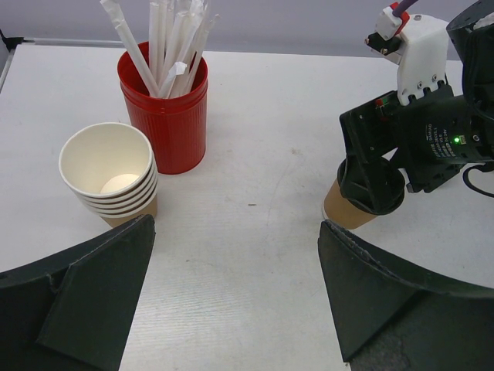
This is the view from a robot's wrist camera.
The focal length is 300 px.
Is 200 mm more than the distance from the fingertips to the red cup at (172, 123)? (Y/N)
N
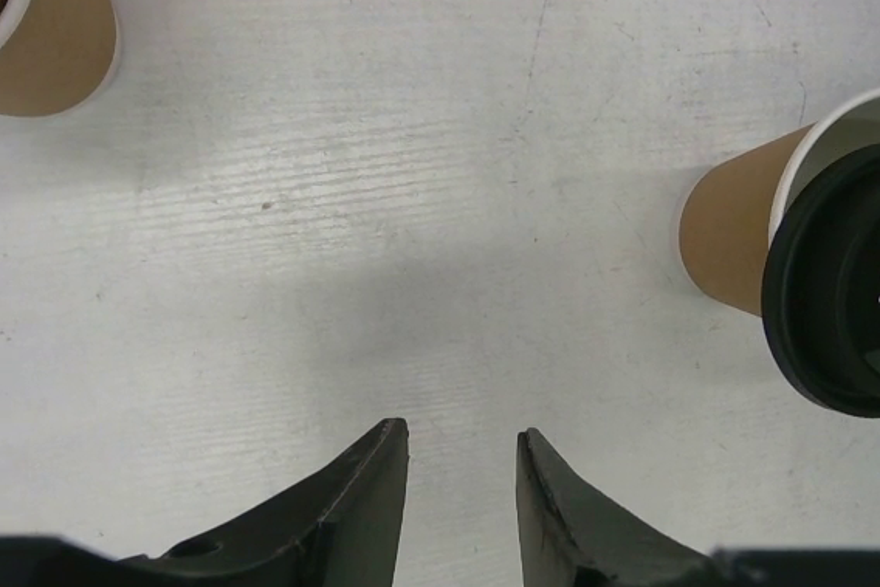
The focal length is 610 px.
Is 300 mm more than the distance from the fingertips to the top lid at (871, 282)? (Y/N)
Y
